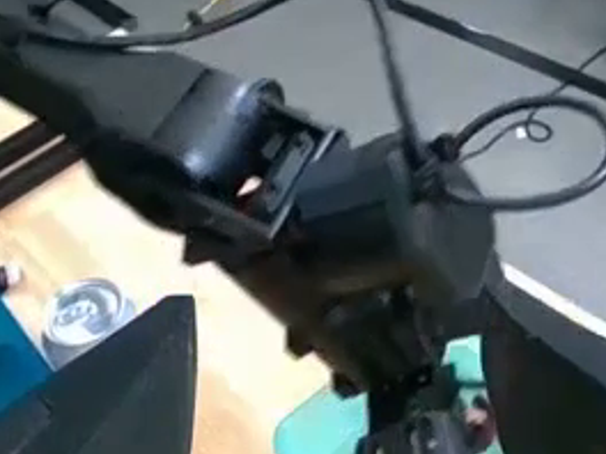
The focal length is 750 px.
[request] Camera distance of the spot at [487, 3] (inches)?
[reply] ~96 inches
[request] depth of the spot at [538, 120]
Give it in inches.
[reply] ~80 inches
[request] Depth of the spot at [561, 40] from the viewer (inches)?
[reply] ~89 inches
